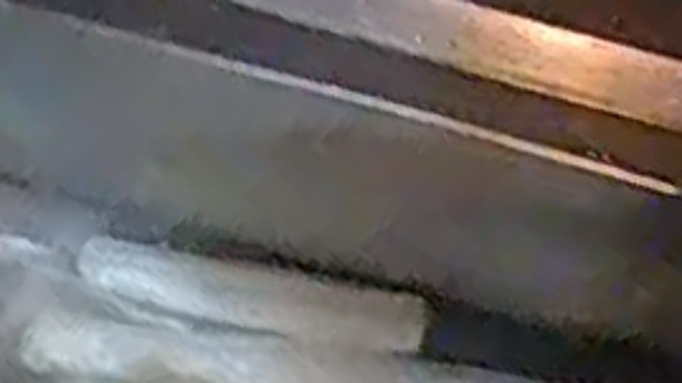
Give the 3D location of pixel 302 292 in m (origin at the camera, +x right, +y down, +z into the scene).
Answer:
(-0.018, 0.049, 0.724)

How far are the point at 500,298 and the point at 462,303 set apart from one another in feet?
0.071

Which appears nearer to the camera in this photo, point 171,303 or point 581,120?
point 581,120

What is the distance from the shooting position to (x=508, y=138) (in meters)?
0.546

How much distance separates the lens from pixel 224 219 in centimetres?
71.2

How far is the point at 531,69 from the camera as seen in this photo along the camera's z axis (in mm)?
541

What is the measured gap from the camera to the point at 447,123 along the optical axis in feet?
1.793

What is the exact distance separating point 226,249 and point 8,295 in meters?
0.106

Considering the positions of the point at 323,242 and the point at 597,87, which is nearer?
the point at 597,87

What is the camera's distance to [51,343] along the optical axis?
0.722 meters

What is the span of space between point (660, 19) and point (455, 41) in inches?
3.05

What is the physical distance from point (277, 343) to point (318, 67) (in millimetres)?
209

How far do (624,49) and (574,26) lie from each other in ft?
0.068

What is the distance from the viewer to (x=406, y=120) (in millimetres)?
552

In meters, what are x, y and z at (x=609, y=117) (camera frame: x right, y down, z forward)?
(0.099, -0.027, 0.541)

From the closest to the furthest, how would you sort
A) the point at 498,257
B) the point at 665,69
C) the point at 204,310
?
1. the point at 665,69
2. the point at 498,257
3. the point at 204,310

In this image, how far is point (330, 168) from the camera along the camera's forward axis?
2.012ft

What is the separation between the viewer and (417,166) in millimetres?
585

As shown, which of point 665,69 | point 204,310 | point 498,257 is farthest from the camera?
point 204,310

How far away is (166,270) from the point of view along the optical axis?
73.0cm

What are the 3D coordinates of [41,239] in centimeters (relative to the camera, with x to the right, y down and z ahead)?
(-14.5, 2.3, 73.2)

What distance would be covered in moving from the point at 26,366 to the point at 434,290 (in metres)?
0.198
